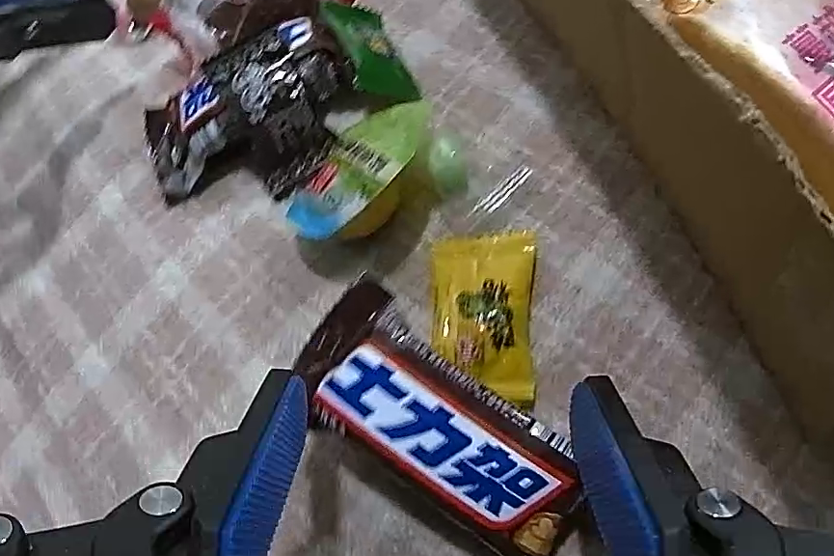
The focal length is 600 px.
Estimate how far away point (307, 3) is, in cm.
20.3
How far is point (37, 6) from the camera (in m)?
0.171
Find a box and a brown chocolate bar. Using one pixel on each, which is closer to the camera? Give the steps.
Box: at (821, 315), depth ≈ 9.7 cm
Brown chocolate bar: at (457, 445), depth ≈ 11.9 cm
Comparison: 9.7 < 11.9
Answer: box
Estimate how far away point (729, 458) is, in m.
0.126
